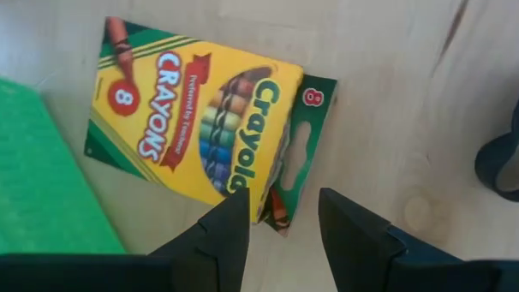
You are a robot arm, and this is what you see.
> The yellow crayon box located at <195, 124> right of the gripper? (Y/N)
N
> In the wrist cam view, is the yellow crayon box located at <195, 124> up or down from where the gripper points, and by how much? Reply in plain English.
The yellow crayon box located at <195, 124> is 1.0 inches up.
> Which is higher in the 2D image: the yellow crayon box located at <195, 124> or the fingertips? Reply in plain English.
The yellow crayon box located at <195, 124> is higher in the 2D image.
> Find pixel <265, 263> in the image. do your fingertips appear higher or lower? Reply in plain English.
The fingertips are higher in the image.
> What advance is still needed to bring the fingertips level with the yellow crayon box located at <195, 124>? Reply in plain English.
The yellow crayon box located at <195, 124>: 1.0 inches.
